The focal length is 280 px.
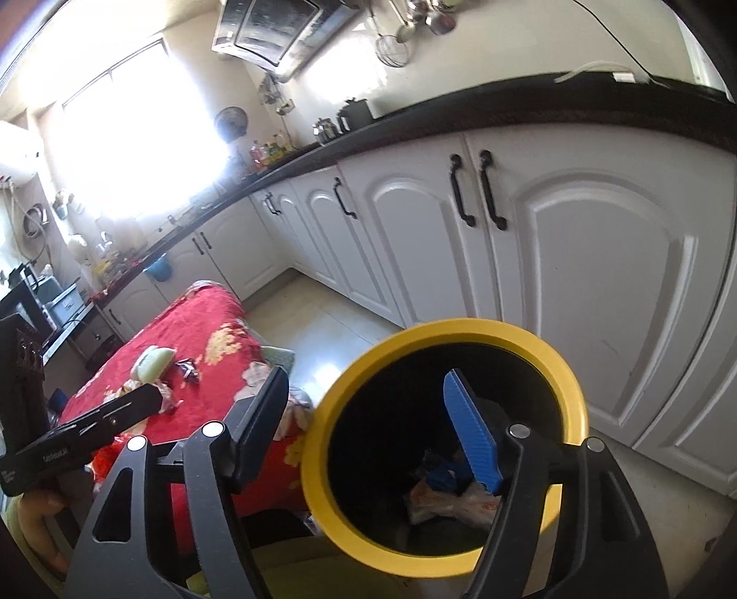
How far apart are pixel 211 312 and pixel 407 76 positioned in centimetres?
110.2

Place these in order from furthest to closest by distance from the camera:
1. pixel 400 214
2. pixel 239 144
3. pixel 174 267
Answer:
pixel 239 144, pixel 174 267, pixel 400 214

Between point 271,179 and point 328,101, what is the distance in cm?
70.5

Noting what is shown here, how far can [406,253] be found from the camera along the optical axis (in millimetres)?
675

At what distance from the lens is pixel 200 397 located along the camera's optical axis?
0.295 m

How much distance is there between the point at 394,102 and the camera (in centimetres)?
100.8

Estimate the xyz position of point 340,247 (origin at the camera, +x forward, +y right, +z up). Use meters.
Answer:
(0.999, -0.096, 0.198)

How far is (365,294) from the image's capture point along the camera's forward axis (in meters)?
1.099

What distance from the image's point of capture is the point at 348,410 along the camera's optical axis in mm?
308

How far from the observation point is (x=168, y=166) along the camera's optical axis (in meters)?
1.649

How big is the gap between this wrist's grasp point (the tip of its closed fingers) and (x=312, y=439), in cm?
17.7

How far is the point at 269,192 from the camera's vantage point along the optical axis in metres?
1.268

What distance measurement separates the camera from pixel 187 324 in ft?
1.645

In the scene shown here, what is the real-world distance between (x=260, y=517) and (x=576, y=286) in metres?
0.521

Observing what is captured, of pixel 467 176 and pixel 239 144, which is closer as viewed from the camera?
pixel 467 176

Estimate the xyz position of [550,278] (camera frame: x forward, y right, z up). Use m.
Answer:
(0.372, 0.287, 0.037)

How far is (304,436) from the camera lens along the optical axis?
257mm

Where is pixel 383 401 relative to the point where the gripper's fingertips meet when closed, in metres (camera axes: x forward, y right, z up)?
(0.212, 0.019, -0.087)

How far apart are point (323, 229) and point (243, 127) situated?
5.436ft

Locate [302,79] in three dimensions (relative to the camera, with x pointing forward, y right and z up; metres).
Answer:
(1.305, -0.394, 1.372)

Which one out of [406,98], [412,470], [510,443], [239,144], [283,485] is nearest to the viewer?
[510,443]

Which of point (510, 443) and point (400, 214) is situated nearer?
point (510, 443)

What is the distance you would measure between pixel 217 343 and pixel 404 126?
1.455 ft

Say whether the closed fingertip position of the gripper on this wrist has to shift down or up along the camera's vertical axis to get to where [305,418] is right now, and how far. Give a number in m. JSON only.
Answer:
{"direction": "down", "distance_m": 0.079}

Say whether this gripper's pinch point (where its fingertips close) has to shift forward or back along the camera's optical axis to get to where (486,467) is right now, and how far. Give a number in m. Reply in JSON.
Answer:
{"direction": "back", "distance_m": 0.062}

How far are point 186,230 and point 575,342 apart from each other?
190.5 centimetres
